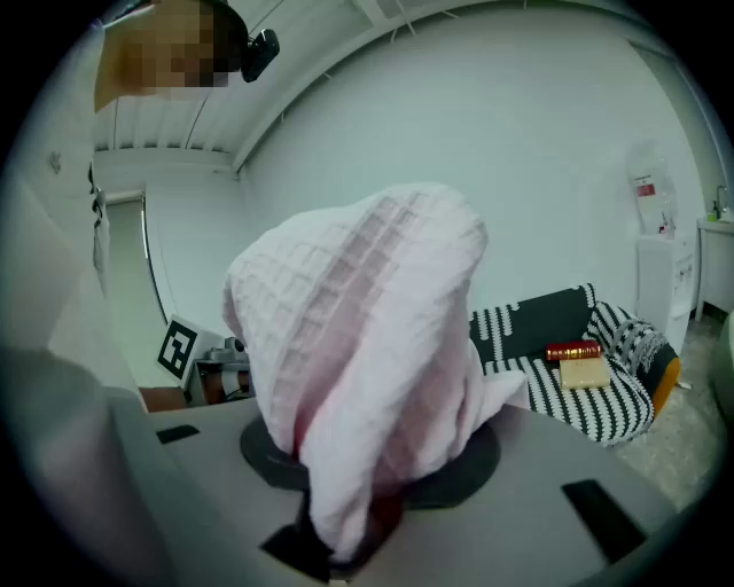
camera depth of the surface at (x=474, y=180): 753 millimeters
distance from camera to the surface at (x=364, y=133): 924 millimeters
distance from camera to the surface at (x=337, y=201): 1152 millimeters
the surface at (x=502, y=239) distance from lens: 774 millimeters
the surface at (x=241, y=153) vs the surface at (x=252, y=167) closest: the surface at (x=241, y=153)
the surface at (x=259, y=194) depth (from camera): 1516 millimeters
